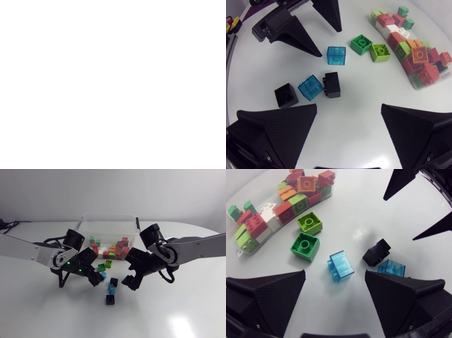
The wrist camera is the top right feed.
[request] Does the blue brick @ (336, 55) measure less than 2 inches from side to side?
[reply] yes
[request] How far away does the blue brick @ (336, 55) sit from the point where this was shot? Answer in inches.
[reply] approximately 7.0 inches
